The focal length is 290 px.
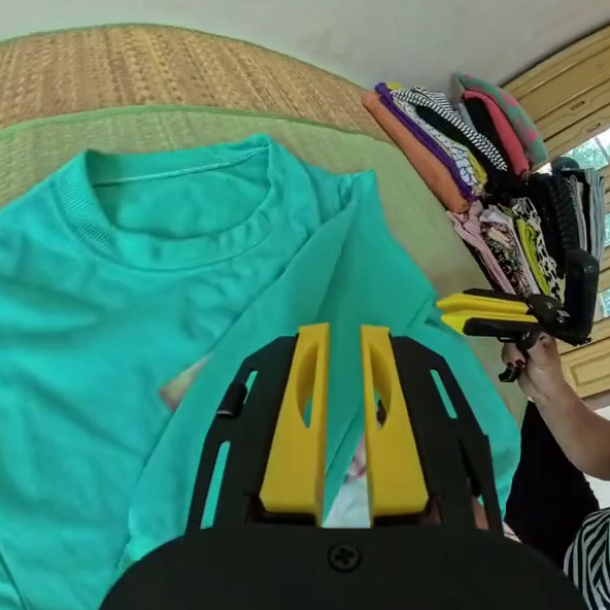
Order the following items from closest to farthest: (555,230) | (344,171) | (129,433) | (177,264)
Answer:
(129,433) < (177,264) < (344,171) < (555,230)

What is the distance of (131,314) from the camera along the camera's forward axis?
0.229 meters

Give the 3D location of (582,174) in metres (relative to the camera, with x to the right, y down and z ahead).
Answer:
(1.360, -0.727, 0.952)

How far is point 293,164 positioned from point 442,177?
615mm

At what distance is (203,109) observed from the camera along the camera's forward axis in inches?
15.69

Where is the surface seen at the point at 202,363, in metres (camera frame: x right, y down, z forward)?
(-0.095, 0.051, 0.255)

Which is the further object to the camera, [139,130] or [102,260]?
[139,130]

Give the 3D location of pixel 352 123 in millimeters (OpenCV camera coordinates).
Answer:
(118, -513, 725)

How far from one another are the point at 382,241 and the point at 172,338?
0.394m

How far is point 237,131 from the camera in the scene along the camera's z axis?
0.423 meters

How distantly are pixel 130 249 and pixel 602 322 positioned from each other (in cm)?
235.3

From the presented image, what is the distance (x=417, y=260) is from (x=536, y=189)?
1.173m

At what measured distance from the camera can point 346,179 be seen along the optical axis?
516 millimetres

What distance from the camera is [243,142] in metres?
0.370

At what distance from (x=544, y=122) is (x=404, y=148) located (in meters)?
1.334

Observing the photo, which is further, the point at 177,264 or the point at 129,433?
the point at 177,264

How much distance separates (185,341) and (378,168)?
633 mm

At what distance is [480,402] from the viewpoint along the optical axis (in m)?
0.481

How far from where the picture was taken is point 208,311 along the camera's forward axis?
27.7 centimetres

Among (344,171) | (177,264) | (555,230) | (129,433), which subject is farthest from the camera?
(555,230)

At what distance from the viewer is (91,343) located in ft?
0.653

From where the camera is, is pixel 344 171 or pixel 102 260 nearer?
pixel 102 260

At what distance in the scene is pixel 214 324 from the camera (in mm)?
276
